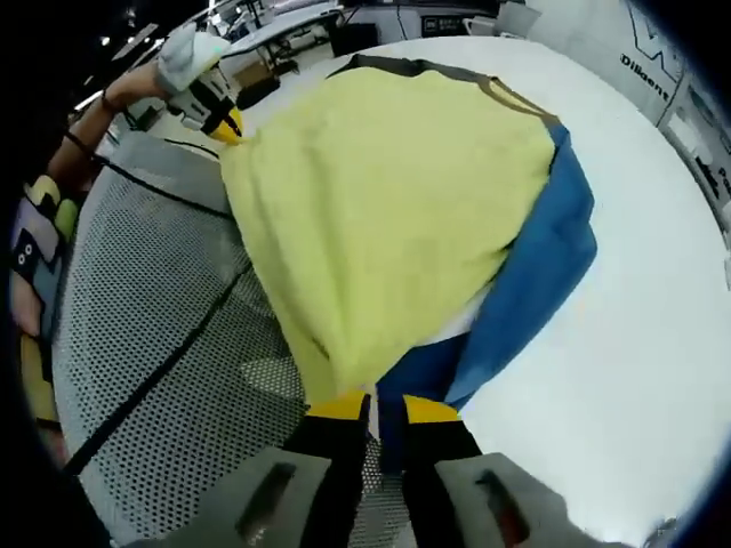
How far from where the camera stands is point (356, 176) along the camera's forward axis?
0.198 metres

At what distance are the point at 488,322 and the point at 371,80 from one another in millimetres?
355

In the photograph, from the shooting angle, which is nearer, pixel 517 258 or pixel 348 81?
pixel 517 258

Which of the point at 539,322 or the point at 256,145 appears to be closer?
the point at 539,322

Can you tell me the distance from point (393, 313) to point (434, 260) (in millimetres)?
48

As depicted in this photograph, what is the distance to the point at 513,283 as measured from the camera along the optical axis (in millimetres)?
148

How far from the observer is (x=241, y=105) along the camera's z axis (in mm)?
305

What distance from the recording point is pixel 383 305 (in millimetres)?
154

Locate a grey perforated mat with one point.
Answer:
[150, 343]

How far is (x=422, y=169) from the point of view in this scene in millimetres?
197

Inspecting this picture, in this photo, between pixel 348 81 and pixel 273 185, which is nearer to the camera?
pixel 273 185

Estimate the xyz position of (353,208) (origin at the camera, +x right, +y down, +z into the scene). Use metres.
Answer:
(-0.021, -0.062, 0.185)

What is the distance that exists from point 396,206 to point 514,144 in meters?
0.162

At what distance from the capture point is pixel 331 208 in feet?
0.619

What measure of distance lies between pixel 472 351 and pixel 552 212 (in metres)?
0.135

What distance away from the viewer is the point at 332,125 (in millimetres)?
225

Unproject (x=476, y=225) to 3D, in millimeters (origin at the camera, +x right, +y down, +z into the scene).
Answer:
(76, -47, 173)

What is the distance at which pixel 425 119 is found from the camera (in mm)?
220
